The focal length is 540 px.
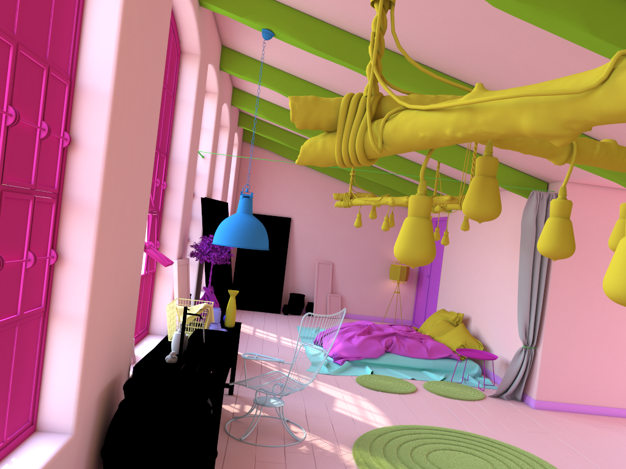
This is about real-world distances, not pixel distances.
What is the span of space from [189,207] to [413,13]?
9.81 ft

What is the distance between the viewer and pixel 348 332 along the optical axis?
9009 millimetres

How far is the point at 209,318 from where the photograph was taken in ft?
16.0

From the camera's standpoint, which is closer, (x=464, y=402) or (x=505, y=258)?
(x=464, y=402)

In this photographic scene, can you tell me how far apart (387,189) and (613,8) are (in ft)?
31.7

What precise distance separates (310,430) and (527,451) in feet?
6.93

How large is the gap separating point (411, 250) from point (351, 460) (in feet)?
12.6

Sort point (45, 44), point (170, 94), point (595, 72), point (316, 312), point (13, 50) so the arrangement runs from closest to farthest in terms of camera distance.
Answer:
point (595, 72) < point (13, 50) < point (45, 44) < point (170, 94) < point (316, 312)

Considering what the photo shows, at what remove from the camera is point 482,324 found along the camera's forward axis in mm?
8869

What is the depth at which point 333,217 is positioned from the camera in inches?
501

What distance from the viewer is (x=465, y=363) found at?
8119 mm

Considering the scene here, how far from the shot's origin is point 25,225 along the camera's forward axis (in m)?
2.45

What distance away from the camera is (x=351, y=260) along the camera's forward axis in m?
12.8

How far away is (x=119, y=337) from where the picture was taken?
3.48 m

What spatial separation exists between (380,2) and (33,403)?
255 centimetres

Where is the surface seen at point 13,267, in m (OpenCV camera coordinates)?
(-1.31, 0.12, 2.37)

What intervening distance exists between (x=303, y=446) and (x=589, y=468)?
2722mm

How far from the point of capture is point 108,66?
2.79 meters

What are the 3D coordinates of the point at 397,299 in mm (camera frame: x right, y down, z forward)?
(1965, 1376, 12673)

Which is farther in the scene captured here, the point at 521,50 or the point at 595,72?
the point at 521,50

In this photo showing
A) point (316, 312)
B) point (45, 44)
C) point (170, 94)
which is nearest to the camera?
point (45, 44)

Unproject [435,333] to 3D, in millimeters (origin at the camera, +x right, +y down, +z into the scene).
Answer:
(2073, 1574, 9169)

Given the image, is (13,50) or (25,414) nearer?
(13,50)
